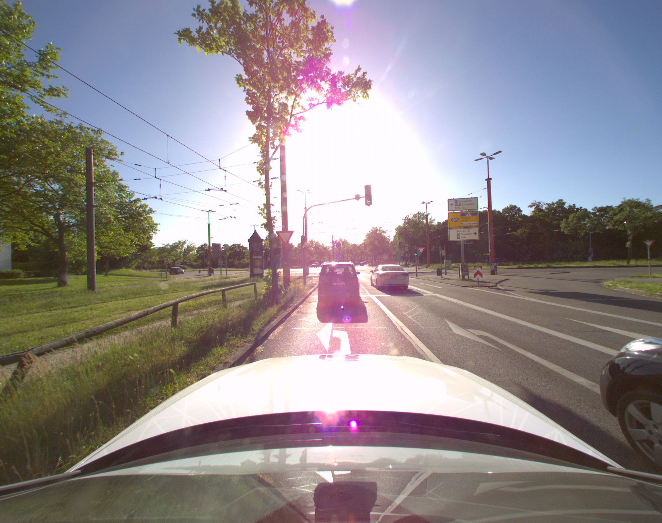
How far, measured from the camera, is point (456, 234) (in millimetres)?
19204

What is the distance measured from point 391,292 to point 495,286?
659 cm

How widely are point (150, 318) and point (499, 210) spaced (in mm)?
78358

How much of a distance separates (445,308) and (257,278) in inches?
741

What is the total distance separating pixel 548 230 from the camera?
5729cm

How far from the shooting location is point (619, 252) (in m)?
49.8

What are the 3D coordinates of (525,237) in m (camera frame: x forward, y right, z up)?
(61.44, 47.13, 5.56)

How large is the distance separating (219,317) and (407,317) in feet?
15.9

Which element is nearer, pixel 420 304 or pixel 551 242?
pixel 420 304

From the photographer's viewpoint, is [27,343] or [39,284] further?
[39,284]

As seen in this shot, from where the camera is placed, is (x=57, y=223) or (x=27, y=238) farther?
(x=27, y=238)

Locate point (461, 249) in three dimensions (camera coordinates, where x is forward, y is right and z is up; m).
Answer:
(67.05, 33.99, 2.84)

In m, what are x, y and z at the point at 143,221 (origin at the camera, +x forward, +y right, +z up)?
(24.87, -19.26, 3.87)

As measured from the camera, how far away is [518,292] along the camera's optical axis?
38.4ft

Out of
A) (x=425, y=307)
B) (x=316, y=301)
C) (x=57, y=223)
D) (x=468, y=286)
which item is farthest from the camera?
(x=57, y=223)

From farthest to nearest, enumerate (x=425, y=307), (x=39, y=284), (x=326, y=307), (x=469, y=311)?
(x=39, y=284) → (x=326, y=307) → (x=425, y=307) → (x=469, y=311)

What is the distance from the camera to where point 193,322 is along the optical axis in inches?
195

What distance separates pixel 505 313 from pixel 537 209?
68528 millimetres

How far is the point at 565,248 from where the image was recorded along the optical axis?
2177 inches

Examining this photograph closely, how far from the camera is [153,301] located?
10339 mm

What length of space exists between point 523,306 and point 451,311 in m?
2.81

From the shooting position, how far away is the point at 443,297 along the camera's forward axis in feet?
34.6

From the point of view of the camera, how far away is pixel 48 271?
31.2 metres
